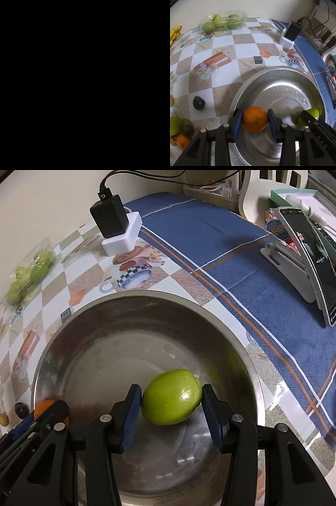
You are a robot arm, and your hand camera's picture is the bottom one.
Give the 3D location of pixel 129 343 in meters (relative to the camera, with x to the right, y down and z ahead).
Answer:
(-0.041, 0.006, 0.164)

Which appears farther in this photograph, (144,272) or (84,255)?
(84,255)

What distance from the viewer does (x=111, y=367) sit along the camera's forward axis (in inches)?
6.28

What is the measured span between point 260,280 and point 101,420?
0.220 m

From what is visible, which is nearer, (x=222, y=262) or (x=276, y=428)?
(x=276, y=428)

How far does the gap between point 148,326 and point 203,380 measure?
0.255 feet

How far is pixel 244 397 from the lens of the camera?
4.23 inches

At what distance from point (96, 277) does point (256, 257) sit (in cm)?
24.5

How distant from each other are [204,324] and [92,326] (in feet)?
0.395

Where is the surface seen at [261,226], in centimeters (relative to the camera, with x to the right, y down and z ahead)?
(19.1, -23.8, 22.6)

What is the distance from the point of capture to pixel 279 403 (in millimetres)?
117

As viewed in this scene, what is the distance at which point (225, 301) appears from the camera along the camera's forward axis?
16.7 cm

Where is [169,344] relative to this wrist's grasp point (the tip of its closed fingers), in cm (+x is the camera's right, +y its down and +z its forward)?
(-0.1, -3.8, 2.9)

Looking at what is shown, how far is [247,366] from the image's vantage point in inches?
4.22

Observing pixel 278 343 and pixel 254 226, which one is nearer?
pixel 278 343

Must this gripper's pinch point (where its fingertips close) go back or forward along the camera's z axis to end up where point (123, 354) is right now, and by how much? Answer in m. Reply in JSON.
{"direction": "forward", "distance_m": 0.035}

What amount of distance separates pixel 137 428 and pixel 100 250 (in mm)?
298

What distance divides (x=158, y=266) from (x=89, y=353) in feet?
0.474

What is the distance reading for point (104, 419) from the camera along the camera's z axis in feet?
0.227

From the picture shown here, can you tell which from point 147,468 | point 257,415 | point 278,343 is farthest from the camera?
point 278,343

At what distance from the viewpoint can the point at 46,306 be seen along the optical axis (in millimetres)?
223

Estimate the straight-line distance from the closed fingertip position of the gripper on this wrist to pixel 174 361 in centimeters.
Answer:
3.3

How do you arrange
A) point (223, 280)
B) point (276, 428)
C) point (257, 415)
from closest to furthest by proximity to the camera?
point (276, 428), point (257, 415), point (223, 280)

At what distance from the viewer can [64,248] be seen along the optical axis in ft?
0.986

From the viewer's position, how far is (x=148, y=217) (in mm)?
274

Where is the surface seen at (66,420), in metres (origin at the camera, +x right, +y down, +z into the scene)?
(-0.104, 0.082, 0.120)

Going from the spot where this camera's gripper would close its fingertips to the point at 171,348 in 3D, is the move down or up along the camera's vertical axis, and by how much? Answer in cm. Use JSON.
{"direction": "up", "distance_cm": 3.4}
